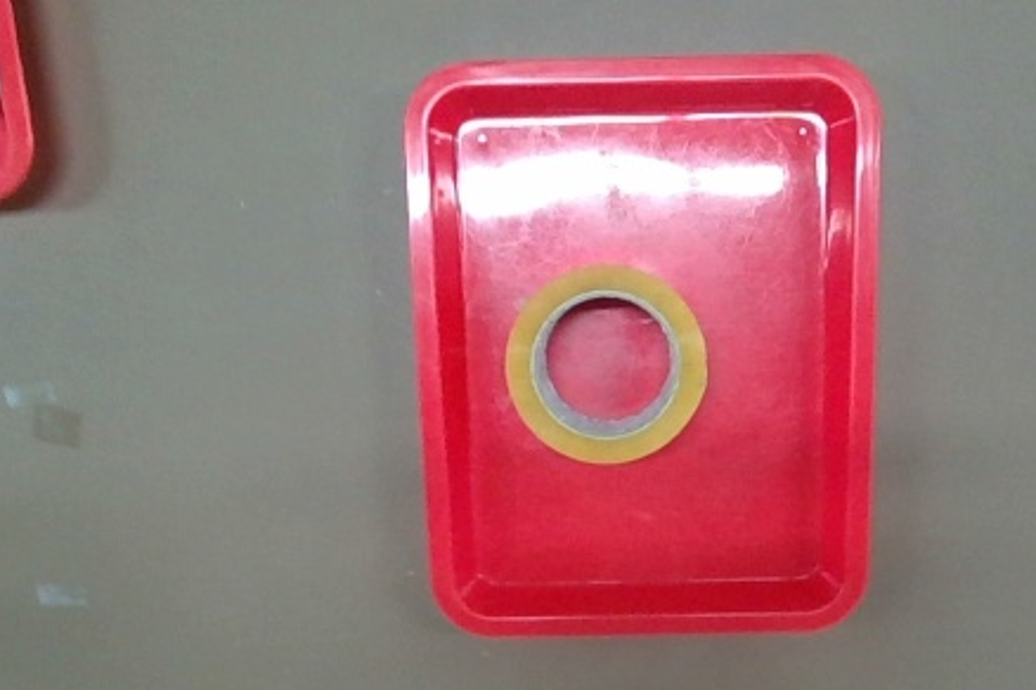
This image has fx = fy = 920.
Which would leave more of the scene visible when the robot holds it up to its camera, the red tray at pixel (720, 176) or the tape?
Answer:
the tape
For a close-range photo scan at the same distance, which of the tape or the red tray at pixel (720, 176) would take more shots to cover completely?
Answer:
the red tray
